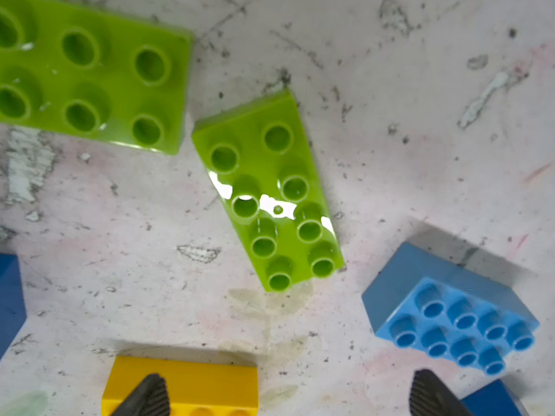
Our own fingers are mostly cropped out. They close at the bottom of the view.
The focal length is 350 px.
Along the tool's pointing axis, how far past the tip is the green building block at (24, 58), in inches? Approximately 1.1 inches.
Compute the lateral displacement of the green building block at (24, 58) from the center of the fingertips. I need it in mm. Left 65 millimetres.
